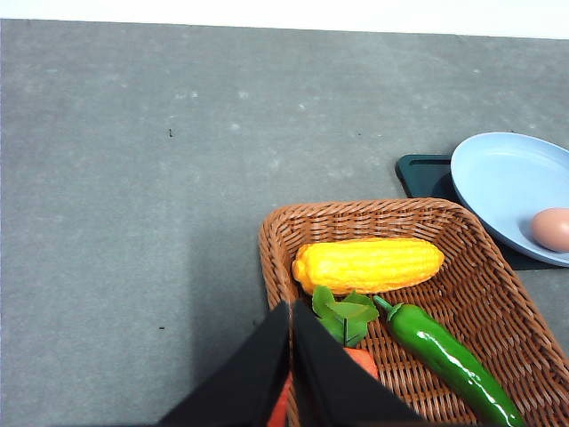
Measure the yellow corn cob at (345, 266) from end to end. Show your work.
Actual size ≈ 13.1 cm
Edges: (292, 268), (442, 263)
Size in the image = √((442 − 292)² + (268 − 263)²) = 150 px
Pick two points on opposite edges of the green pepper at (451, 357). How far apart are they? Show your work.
Actual size ≈ 2.8 cm
Edges: (436, 374), (463, 346)
Size in the image = √((463 − 436)² + (374 − 346)²) = 39 px
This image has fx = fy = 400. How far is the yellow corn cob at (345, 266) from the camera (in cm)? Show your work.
Depth = focal length × actual size ÷ size in the image = 400 × 13.1 ÷ 150 = 34.9 cm
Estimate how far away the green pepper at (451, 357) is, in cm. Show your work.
Depth = focal length × actual size ÷ size in the image = 400 × 2.8 ÷ 39 = 28.7 cm
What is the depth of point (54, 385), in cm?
28.7
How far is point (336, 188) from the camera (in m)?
0.457
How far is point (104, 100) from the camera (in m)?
0.512
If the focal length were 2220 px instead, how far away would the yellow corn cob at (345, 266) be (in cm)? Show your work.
Depth = focal length × actual size ÷ size in the image = 2220 × 13.1 ÷ 150 = 193.9 cm
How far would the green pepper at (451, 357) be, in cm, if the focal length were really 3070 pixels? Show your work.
Depth = focal length × actual size ÷ size in the image = 3070 × 2.8 ÷ 39 = 220.4 cm
